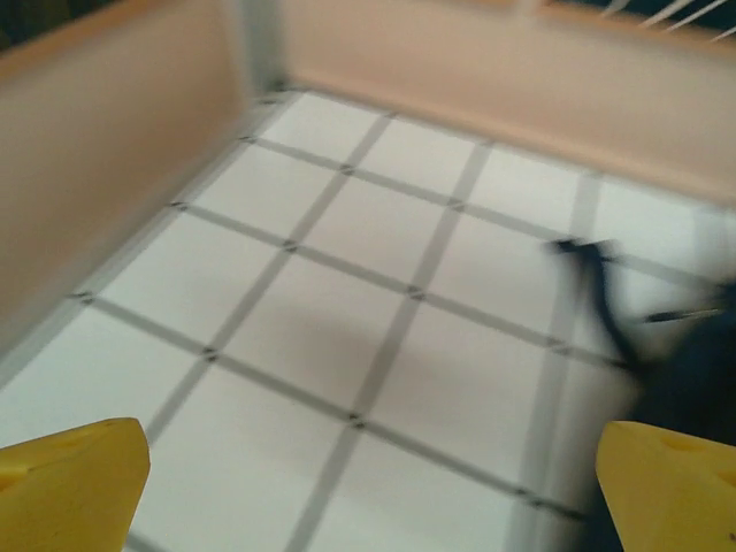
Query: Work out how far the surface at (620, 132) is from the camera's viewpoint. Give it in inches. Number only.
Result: 16.0
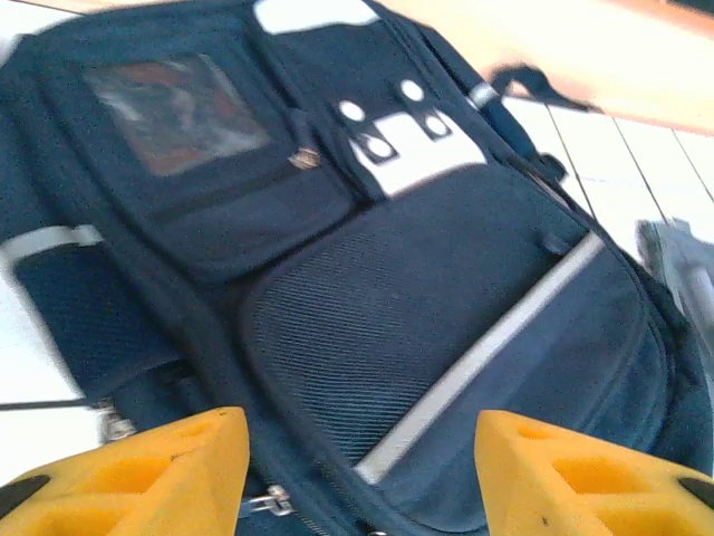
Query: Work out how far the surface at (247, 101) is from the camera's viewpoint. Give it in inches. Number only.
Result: 10.8
